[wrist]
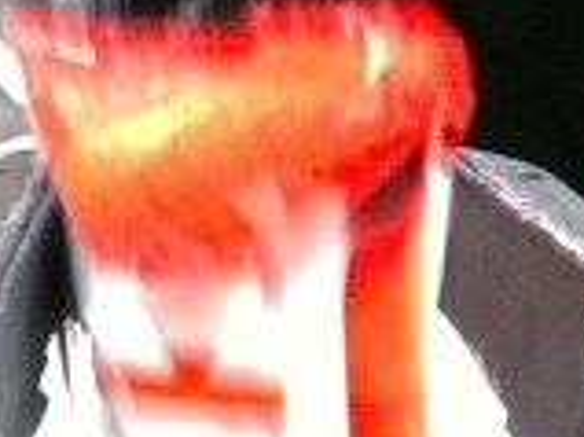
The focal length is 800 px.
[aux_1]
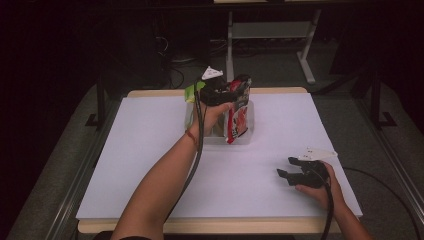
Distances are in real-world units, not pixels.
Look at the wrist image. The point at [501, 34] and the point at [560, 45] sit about 0.1 m from each other.
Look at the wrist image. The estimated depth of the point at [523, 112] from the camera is 1.3 m.
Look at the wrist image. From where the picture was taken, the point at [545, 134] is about 1.3 m away.
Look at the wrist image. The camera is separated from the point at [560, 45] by 1.2 m.
